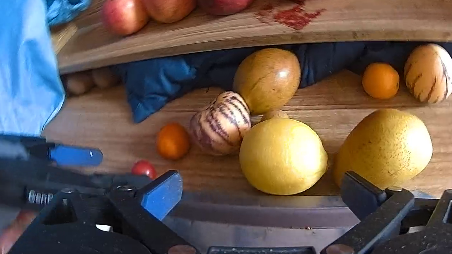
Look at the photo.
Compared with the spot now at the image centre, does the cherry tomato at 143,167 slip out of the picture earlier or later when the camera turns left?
later
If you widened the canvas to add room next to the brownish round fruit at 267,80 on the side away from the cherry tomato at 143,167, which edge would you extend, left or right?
right
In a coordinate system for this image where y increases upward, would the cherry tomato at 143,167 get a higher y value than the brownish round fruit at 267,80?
no
